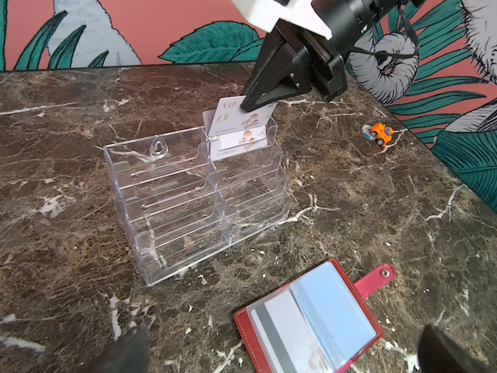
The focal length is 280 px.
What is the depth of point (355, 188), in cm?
49.2
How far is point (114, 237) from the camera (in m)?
0.310
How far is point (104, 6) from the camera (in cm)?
44.7
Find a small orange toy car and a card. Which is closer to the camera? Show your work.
Small orange toy car: pixel (380, 132), depth: about 59.1 cm
Card: pixel (229, 120), depth: about 31.5 cm
Compare the depths: 31.5 < 59.1
Closer: card
